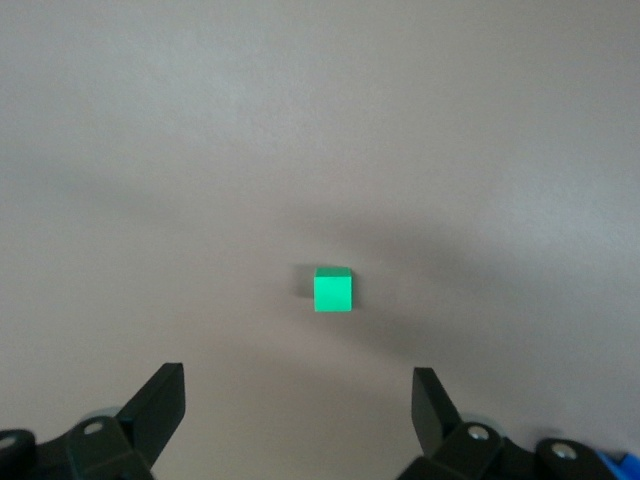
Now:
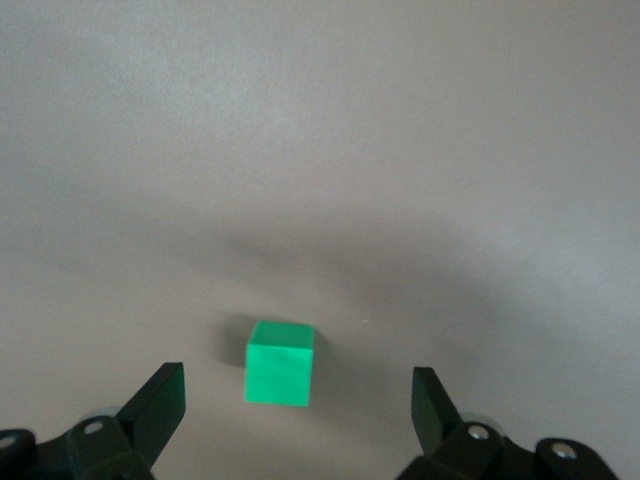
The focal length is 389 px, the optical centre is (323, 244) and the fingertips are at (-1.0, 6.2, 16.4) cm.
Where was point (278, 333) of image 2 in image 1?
[330, 272]
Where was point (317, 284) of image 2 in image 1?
[349, 245]
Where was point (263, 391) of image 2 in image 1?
[326, 303]
